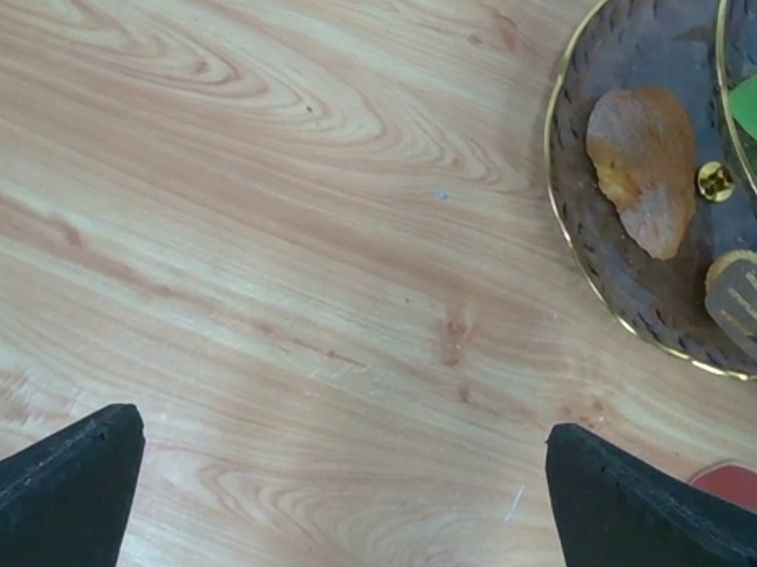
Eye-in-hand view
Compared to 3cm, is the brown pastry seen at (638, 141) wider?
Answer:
yep
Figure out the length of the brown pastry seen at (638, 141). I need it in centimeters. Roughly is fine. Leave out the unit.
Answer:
9
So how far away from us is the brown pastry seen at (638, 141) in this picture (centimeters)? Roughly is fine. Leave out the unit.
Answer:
39
